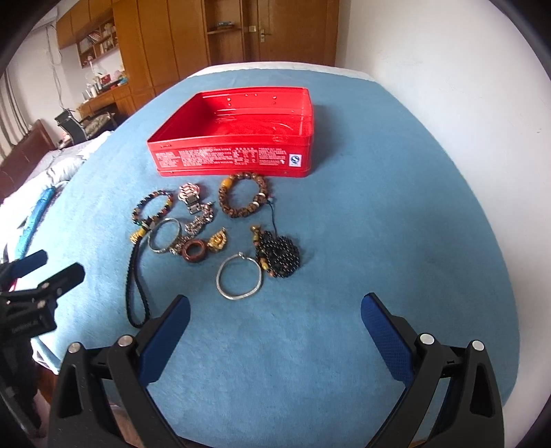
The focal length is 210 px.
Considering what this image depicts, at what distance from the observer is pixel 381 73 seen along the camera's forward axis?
0.77 m

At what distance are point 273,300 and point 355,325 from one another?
0.08 metres

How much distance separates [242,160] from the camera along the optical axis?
272 millimetres

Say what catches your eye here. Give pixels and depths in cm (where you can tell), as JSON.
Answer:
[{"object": "silver bangle", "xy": [238, 279]}, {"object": "red tin", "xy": [241, 159], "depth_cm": 27.0}, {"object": "blue counter", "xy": [379, 241], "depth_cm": 22.5}]

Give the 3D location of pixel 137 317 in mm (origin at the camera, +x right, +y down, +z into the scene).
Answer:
(-142, 85, 173)

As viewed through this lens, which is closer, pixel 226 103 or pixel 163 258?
pixel 163 258

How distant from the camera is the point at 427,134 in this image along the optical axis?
1.384 feet

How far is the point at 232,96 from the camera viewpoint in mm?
385

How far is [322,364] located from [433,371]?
0.13 metres

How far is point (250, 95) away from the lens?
15.07 inches

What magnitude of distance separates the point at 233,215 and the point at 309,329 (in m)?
0.15

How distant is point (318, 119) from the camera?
1.326 ft

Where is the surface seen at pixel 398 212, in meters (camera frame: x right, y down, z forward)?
(0.166, -0.030, 0.252)

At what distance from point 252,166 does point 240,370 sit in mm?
245

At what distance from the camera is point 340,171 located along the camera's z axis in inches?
11.71

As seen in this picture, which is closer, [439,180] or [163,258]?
[163,258]

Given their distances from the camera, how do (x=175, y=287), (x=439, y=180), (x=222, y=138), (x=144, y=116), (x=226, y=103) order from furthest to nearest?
(x=144, y=116)
(x=226, y=103)
(x=439, y=180)
(x=222, y=138)
(x=175, y=287)

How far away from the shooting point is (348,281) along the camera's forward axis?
0.20 metres
